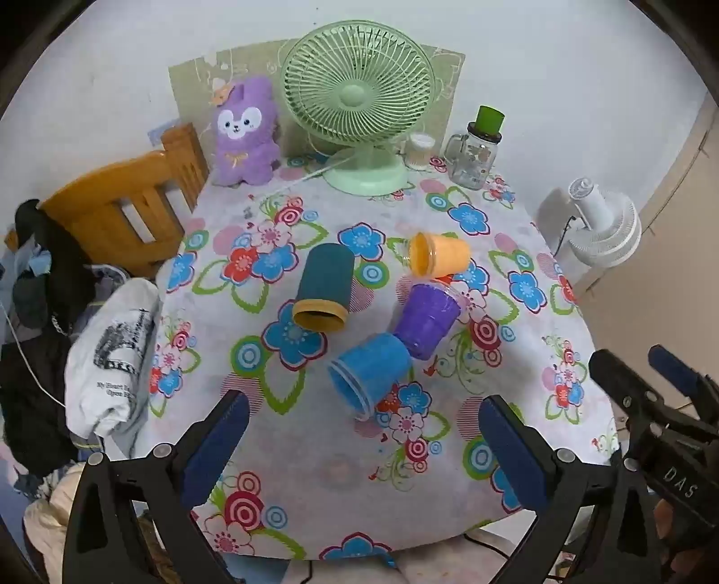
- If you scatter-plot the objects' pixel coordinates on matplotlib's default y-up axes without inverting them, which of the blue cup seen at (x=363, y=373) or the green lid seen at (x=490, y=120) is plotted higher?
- the blue cup
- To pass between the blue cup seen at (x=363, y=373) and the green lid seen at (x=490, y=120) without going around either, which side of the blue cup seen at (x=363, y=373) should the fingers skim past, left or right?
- right
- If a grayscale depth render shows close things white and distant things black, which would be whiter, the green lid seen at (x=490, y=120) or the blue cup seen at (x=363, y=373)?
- the blue cup
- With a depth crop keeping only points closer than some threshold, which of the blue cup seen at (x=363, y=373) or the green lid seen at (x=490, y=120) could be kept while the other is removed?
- the blue cup
